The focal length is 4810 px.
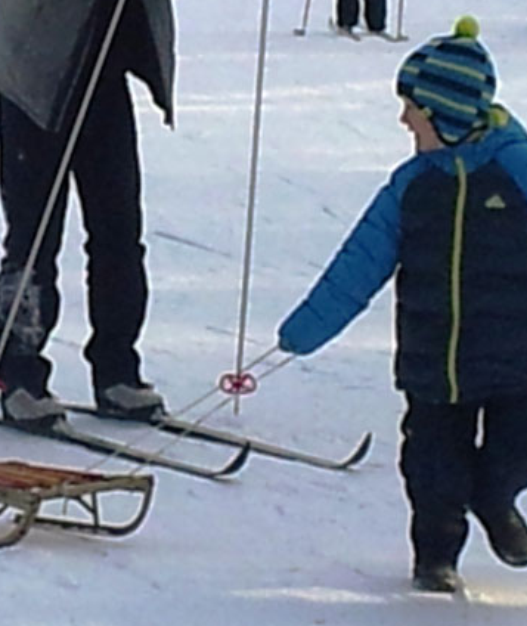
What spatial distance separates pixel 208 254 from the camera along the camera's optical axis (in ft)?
55.3

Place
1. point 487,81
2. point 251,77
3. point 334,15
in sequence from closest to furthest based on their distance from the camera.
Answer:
point 487,81 < point 251,77 < point 334,15

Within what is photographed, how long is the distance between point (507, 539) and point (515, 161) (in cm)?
82

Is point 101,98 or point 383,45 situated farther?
point 383,45

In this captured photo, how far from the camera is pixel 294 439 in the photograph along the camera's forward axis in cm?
1228

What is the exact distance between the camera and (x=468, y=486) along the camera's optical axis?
931 cm

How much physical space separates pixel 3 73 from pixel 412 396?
2966mm

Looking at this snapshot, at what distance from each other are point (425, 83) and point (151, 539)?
5.86ft

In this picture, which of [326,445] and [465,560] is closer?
[465,560]

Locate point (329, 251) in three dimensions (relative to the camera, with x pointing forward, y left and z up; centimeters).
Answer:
(1682, -23, 21)

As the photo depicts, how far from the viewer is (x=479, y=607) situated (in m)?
9.46

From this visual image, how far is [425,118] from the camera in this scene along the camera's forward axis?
900cm

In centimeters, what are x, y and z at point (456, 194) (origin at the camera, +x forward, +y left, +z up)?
(896, -36, 22)

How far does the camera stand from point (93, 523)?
1042 cm

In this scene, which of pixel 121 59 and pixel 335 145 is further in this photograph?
pixel 335 145

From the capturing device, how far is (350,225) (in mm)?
17651

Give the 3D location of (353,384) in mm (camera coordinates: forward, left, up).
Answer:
(13477, -252, -201)

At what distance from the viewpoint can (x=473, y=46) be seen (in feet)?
29.7

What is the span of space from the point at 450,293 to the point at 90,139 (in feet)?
10.3

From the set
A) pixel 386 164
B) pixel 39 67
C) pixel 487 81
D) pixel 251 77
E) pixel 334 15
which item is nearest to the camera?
pixel 487 81

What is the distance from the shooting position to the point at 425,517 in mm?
9382

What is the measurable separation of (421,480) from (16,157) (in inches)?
117

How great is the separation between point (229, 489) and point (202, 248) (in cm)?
580
